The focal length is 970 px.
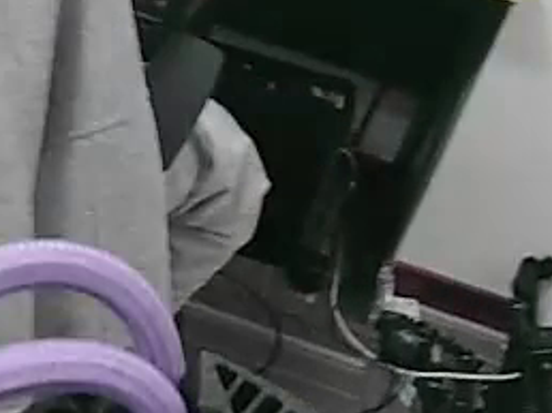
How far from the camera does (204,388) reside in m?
0.123

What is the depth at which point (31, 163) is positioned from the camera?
20.95 inches

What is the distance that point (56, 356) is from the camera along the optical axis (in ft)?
0.384

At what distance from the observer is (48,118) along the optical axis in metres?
0.536

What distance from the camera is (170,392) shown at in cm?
12.1

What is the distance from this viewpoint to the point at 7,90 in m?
0.516

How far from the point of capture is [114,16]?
53.6cm

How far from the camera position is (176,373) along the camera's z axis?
5.05 inches

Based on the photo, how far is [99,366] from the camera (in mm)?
118
